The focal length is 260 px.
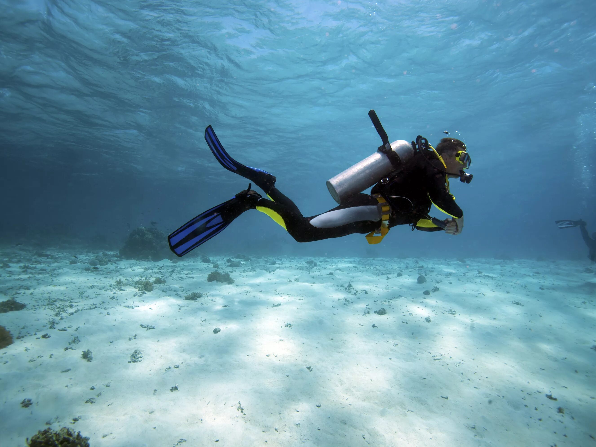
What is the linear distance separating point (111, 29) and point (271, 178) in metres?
15.0

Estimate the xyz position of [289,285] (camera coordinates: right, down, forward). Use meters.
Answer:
(-0.31, 2.48, 10.27)

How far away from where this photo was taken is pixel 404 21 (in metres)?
12.6

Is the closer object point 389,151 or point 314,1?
point 389,151

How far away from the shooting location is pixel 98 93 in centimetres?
1791

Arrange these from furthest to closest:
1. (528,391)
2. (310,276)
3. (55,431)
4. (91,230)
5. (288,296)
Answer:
(91,230), (310,276), (288,296), (528,391), (55,431)

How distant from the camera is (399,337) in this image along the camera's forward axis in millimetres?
6157

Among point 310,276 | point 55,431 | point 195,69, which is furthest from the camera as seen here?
point 195,69

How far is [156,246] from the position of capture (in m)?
17.8

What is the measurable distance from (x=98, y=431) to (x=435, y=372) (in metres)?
5.41

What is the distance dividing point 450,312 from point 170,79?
18933mm

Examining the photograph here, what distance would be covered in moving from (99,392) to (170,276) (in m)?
7.71

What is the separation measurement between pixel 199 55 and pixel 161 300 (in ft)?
42.7

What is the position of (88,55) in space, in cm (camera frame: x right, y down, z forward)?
(-1111, -899, 1435)

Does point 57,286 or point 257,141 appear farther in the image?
point 257,141

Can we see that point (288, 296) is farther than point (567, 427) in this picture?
Yes

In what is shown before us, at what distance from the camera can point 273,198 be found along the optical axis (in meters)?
3.79

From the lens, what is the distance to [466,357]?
17.7 ft

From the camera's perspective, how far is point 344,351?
547 centimetres

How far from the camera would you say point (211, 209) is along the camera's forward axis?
356 cm

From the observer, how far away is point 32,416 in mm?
3659

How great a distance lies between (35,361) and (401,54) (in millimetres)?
18814

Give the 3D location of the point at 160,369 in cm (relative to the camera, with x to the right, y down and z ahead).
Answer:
(-241, 260, 470)
